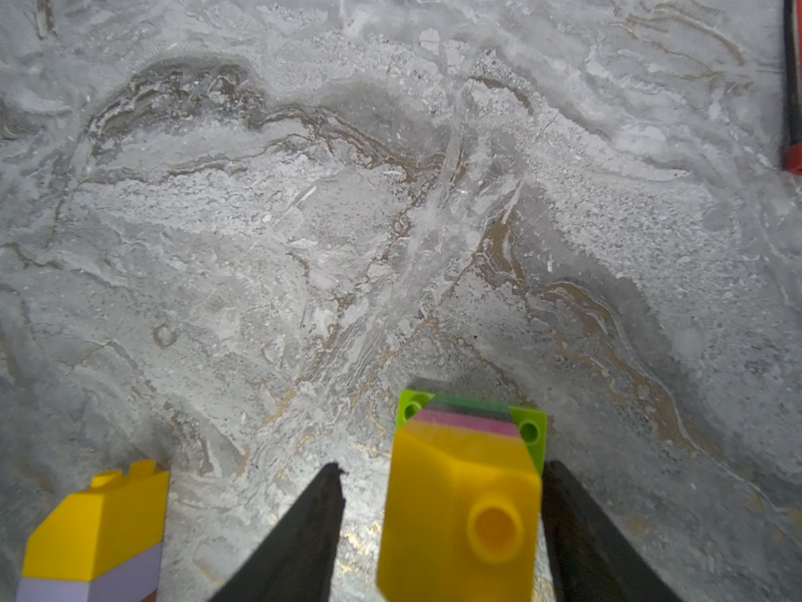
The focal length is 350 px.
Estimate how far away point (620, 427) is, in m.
0.150
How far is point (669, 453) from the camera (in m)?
0.146
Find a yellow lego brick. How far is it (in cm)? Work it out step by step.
Location: (105, 525)
Endpoints: (78, 492), (118, 565)
Apparent span = sqrt((118 - 78)**2 + (565 - 492)**2) = 83 px
True span ~ 3.3 cm
Distance = focal length * true span / apparent span = 350 * 3.3 / 83 = 13.9 cm
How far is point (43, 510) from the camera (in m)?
0.174
